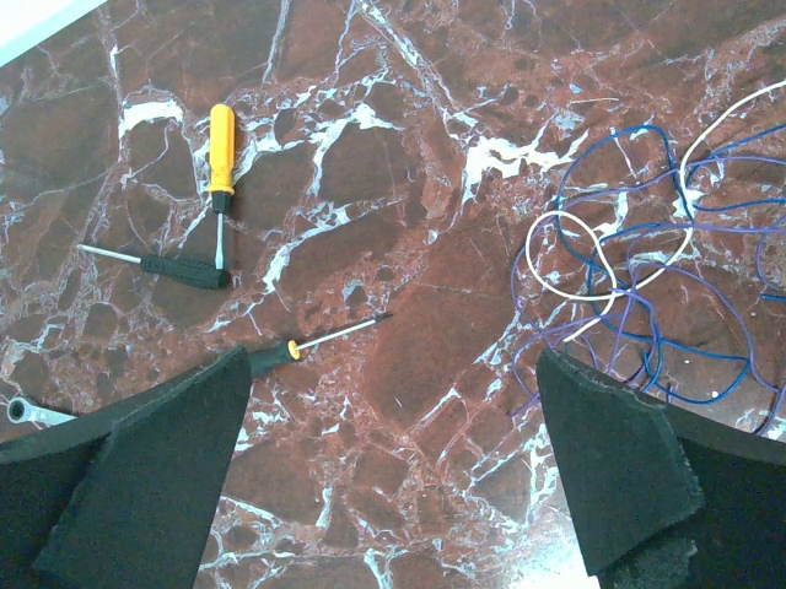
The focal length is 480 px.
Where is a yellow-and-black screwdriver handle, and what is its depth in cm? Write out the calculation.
Pixel: (222, 117)
Endpoints: (221, 104), (221, 212)
Apparent size = 212 - 104 = 108 px
Actual size ≈ 8.6 cm
Distance = focal length * actual size / apparent size = 480 * 8.6 / 108 = 38.2 cm
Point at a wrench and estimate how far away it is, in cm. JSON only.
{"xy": [20, 410], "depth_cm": 40.6}
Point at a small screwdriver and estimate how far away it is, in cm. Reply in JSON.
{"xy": [192, 273], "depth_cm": 36.5}
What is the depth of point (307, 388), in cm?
35.2
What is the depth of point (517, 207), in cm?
33.1
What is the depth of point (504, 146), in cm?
33.6
